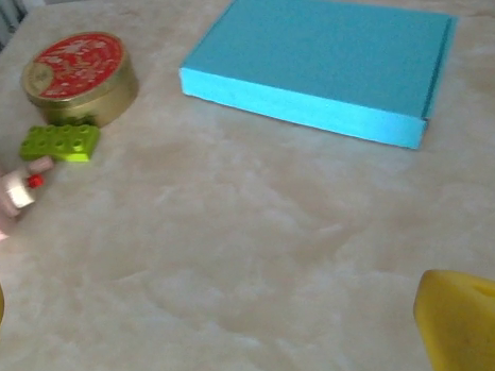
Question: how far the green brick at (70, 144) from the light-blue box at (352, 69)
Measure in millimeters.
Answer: 232 millimeters.

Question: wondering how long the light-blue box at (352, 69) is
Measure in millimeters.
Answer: 196 millimeters.

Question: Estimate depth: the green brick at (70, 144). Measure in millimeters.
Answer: 343 millimeters.

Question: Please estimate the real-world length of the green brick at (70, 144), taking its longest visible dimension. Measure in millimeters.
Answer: 64 millimeters.

